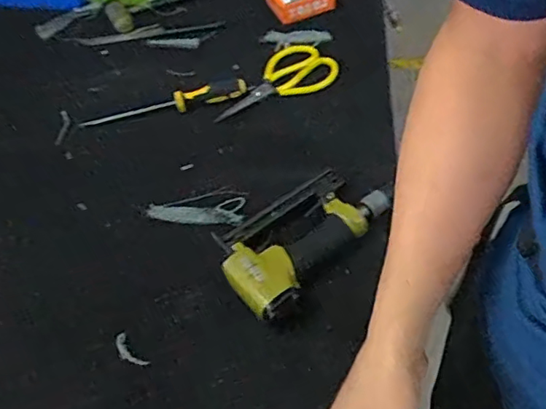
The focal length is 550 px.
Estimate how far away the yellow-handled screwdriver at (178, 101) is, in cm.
83.9
